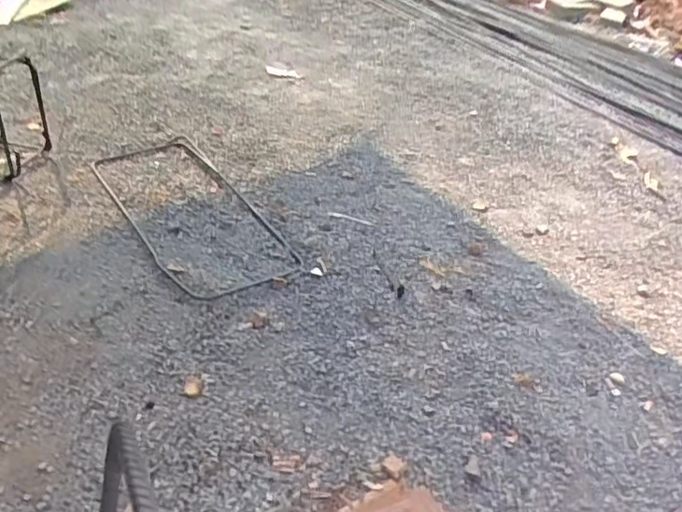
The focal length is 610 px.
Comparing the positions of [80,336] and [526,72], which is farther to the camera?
[526,72]

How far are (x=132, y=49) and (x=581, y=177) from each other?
1.50 meters

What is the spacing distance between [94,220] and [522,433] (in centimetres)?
99.1

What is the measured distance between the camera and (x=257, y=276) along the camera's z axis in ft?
4.20

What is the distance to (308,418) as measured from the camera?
998 millimetres

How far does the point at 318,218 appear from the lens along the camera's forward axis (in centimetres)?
147.9

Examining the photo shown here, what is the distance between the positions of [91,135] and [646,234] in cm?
149.2

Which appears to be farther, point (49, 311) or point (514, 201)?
point (514, 201)

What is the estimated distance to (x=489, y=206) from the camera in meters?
1.64

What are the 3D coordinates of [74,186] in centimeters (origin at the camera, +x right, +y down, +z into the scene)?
(-63.4, -16.5, 144.3)

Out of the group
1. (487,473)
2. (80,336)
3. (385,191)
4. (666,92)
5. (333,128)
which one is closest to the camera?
(487,473)

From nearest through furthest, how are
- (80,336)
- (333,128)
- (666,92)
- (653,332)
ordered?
(80,336), (653,332), (333,128), (666,92)

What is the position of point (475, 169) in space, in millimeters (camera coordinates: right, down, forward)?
(396, -255, 1794)

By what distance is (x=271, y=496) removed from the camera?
0.88 meters

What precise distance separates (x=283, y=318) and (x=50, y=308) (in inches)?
17.18

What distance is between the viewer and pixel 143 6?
2.20 meters

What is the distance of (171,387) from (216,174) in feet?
2.14

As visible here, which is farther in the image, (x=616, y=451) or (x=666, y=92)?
(x=666, y=92)

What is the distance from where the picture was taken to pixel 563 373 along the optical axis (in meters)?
1.14

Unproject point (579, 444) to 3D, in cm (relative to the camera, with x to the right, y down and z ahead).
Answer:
(39.6, 31.3, 100.9)

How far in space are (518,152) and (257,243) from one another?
1.00 meters

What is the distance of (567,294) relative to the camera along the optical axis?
135.5 centimetres

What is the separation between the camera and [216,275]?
126.8cm
